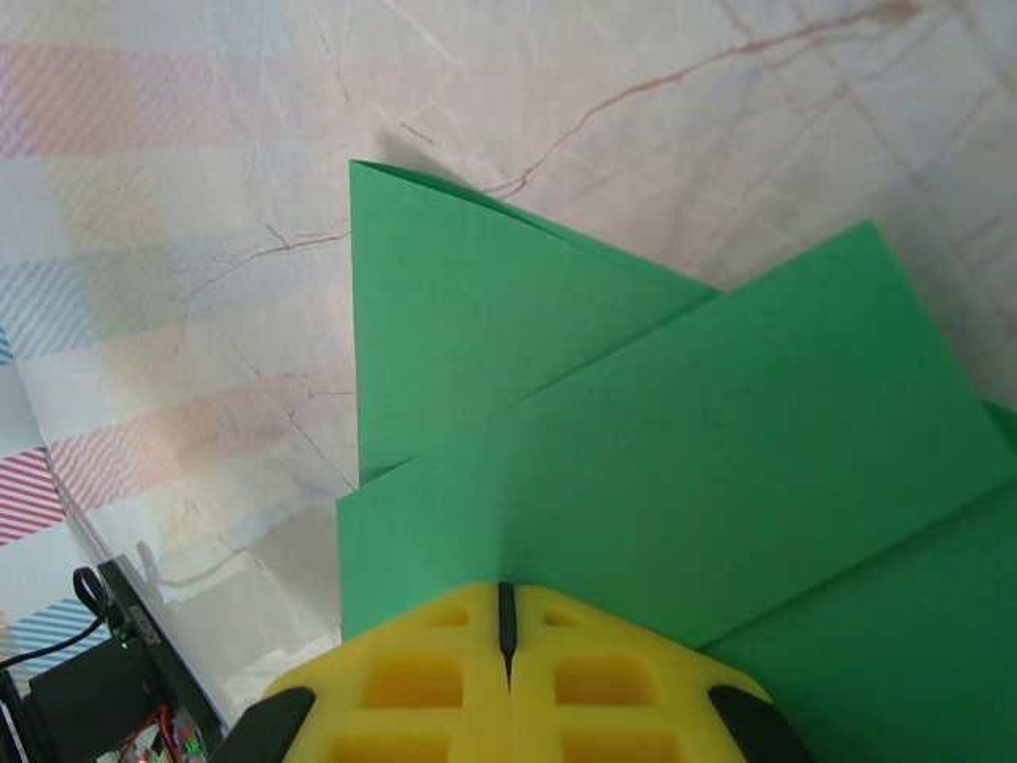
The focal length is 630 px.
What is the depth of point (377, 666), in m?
0.07
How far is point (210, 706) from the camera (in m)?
0.33
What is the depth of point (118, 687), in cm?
36.5
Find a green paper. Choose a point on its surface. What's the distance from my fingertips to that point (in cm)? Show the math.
Where the fingertips would meet: pixel (511, 619), depth ≈ 9.3 cm
Green paper: pixel (796, 425), depth ≈ 5.4 cm
Forward = object depth - fingertip depth = 5.4 - 9.3 = -3.9 cm
Right of the fingertips ≈ 2.4 cm
Down from the fingertips ≈ -3.1 cm
Distance = √(forward² + right² + down²) = √((-3.9)² + 2.4² + (-3.1)²) = 5.5 cm
